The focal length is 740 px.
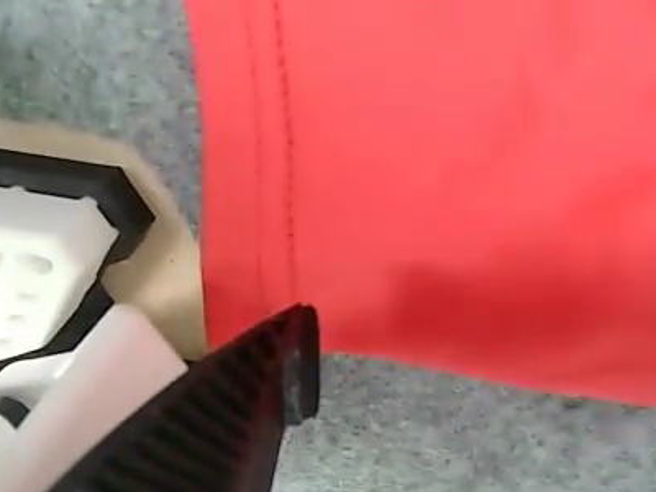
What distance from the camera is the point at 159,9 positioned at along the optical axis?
5.37 inches

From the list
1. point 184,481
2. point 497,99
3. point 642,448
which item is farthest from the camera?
point 642,448

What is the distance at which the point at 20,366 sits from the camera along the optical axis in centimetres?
16.4

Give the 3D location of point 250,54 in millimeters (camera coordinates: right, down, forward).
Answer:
(-14, -35, 137)

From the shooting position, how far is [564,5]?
0.120 m

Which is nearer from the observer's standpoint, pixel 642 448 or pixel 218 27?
pixel 218 27

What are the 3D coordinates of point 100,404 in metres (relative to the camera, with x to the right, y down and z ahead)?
(-0.045, 0.032, 0.153)

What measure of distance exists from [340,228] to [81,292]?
58 mm

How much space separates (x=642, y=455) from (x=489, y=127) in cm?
8.6

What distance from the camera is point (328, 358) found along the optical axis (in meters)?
0.170

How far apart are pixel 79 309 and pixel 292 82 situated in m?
0.075

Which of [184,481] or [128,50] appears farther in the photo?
[128,50]

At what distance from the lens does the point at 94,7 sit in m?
0.137

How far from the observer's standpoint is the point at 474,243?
0.147m

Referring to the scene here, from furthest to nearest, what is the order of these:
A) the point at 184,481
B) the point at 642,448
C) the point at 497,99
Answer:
1. the point at 642,448
2. the point at 497,99
3. the point at 184,481

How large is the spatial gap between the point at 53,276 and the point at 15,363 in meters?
0.027

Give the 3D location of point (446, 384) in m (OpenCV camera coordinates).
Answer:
(0.027, 0.031, 0.168)

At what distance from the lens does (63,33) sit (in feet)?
0.463

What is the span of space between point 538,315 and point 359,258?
38 millimetres

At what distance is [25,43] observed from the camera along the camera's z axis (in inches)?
5.67

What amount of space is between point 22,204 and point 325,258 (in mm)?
63

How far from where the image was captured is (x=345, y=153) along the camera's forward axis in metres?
0.144
